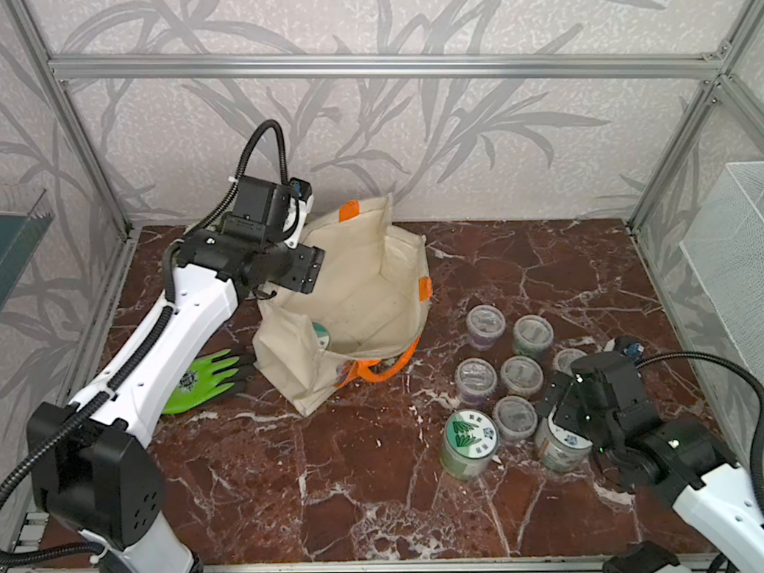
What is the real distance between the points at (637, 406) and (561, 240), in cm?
67.0
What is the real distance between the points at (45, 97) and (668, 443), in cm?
109.1
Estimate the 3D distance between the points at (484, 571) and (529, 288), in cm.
54.3
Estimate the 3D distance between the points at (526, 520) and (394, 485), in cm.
20.7
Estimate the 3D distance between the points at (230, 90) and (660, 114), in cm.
84.0
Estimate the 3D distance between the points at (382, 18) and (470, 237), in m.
0.51
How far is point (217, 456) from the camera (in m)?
0.89
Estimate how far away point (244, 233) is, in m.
0.63
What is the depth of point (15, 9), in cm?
86.2
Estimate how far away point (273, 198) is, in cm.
64.2
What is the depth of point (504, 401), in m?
0.89
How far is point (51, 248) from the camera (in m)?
1.01
